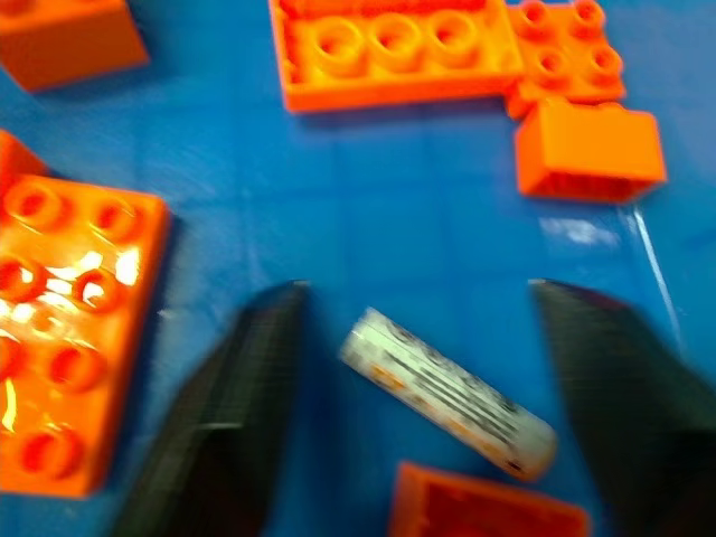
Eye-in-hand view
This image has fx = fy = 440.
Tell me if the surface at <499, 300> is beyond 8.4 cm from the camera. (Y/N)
Y

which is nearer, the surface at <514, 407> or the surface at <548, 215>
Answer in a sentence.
The surface at <514, 407> sits closer.

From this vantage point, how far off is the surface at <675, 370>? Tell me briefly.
Close to 6.5 cm.

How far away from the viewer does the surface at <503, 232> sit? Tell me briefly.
Estimated at 11.7 cm.

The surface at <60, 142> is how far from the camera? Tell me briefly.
Looks like 10.9 cm.

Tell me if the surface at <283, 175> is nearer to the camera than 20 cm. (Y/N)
Y

